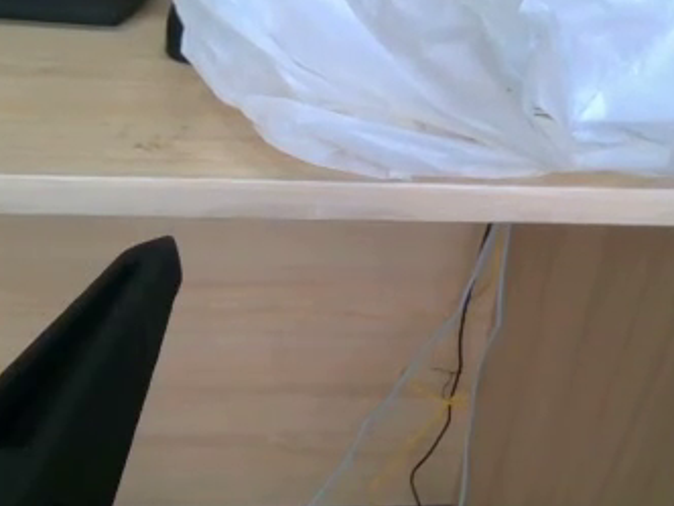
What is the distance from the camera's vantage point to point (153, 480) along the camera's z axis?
3.659ft

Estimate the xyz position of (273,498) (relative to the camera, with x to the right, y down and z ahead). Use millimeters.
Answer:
(-113, 433, 1145)

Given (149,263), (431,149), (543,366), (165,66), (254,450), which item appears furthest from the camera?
(254,450)

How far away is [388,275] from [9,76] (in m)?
0.582

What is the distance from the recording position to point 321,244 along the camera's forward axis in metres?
0.857

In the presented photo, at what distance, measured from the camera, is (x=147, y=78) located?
37.2cm

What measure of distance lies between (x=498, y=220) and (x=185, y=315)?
0.698 m

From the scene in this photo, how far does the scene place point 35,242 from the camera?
847mm

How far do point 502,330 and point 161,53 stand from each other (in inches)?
23.37

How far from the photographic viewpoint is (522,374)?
0.770 meters

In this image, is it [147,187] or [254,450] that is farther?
[254,450]

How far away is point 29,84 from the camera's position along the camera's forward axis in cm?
36.4

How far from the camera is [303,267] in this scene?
2.870ft

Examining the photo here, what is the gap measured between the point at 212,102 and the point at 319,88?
8.6 centimetres

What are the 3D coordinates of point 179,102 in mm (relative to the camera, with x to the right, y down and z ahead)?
(-80, -76, 346)

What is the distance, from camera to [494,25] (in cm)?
20.6

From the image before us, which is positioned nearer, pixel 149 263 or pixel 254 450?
pixel 149 263

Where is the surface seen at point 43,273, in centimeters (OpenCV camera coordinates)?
(-37.6, 2.8, 87.3)

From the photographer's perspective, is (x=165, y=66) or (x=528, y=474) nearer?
(x=165, y=66)

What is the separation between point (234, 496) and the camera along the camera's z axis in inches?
45.01

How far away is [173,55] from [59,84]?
0.065 meters

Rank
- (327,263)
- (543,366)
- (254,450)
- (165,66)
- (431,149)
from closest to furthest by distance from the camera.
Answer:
(431,149)
(165,66)
(543,366)
(327,263)
(254,450)

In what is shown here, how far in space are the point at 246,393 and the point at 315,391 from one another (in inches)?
4.10
